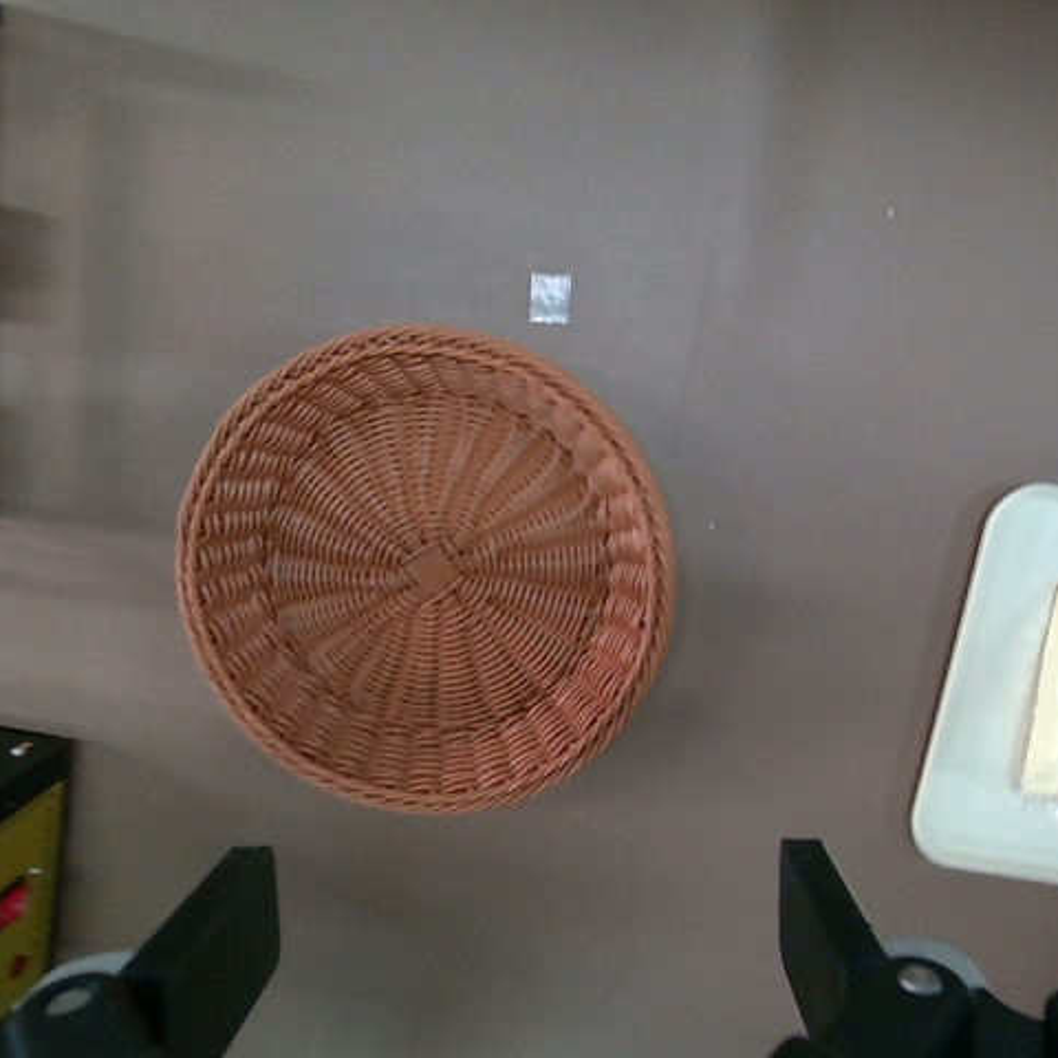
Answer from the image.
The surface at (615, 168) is 0.00 m above the work surface.
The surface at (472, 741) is 0.02 m above the work surface.
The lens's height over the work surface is 0.55 m.
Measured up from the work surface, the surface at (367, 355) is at 0.06 m.
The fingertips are 0.40 m off the work surface.
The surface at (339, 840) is 0.00 m above the work surface.
